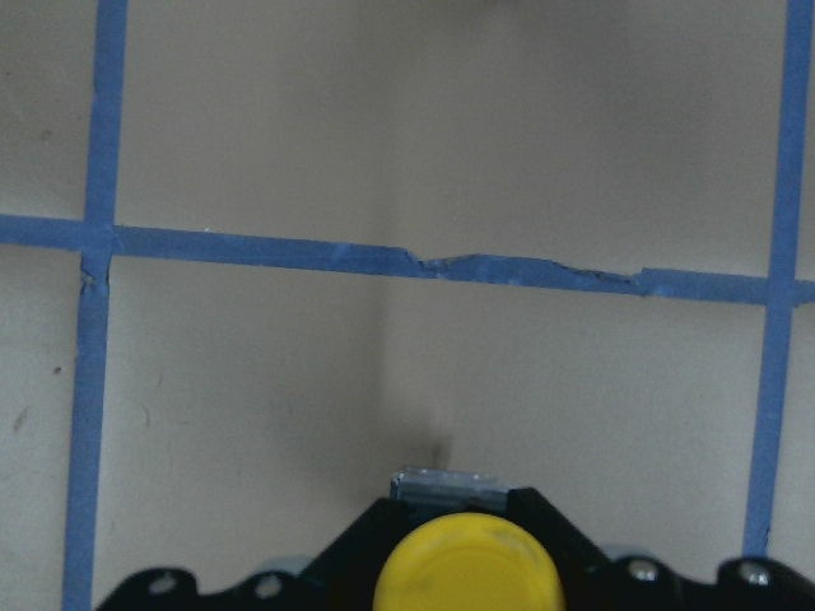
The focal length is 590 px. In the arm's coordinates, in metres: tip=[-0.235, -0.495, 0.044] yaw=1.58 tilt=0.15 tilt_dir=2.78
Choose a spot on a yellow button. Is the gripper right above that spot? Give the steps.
Yellow button: pixel (470, 563)
Where the gripper would land: (453, 518)
Error right in the image ≈ -0.002 m
Error up in the image ≈ 0.004 m
Image right, in the arm's axes = (cos(yaw), sin(yaw)) = (cos(1.58), sin(1.58)) = (-0.009, 1.000)
Image up, in the arm's axes = (-sin(yaw), cos(yaw)) = (-1.000, -0.009)
Move = error right × image right + error up × image up = -0.002 × (-0.009, 1.000) + 0.004 × (-1.000, -0.009) = (-0.004, -0.002) m
New position = tip + move = (-0.235, -0.495) + (-0.004, -0.002) = (-0.239, -0.497) m
Length of the move = √((-0.004)² + (-0.002)²) = 0.004 m
Lined up (within 0.02 m)? 0.004 < 0.02, so yes
